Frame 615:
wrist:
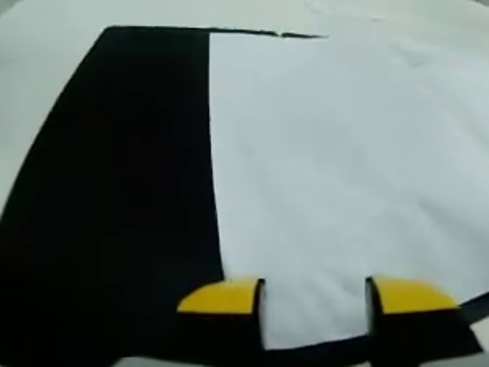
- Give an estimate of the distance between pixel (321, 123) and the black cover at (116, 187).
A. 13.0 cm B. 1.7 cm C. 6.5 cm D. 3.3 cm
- A. 13.0 cm
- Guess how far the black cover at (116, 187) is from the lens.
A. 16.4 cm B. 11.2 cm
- A. 16.4 cm
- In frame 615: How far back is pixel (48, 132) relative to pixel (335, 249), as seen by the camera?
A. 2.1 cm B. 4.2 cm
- B. 4.2 cm
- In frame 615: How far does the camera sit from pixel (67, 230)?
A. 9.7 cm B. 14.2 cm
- B. 14.2 cm
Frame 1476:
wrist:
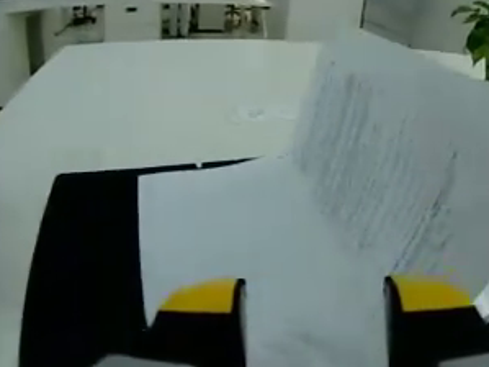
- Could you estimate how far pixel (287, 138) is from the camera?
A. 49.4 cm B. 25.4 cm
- A. 49.4 cm
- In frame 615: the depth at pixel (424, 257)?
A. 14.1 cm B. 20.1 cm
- A. 14.1 cm
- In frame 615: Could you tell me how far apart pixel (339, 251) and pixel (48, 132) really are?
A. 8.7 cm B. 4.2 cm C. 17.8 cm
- C. 17.8 cm
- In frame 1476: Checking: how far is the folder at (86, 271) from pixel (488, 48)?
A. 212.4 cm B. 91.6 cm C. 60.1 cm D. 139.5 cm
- B. 91.6 cm
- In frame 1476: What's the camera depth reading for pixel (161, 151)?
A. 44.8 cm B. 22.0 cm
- A. 44.8 cm
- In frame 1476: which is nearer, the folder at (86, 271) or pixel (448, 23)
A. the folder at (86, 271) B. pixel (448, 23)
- A. the folder at (86, 271)
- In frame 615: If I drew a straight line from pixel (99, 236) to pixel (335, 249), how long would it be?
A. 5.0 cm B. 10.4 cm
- B. 10.4 cm
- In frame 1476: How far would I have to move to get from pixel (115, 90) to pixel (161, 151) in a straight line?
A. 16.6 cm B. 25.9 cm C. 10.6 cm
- B. 25.9 cm
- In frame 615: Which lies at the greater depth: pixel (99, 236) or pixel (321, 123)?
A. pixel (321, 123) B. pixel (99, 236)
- A. pixel (321, 123)
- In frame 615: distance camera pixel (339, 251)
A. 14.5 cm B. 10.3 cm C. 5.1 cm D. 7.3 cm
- A. 14.5 cm
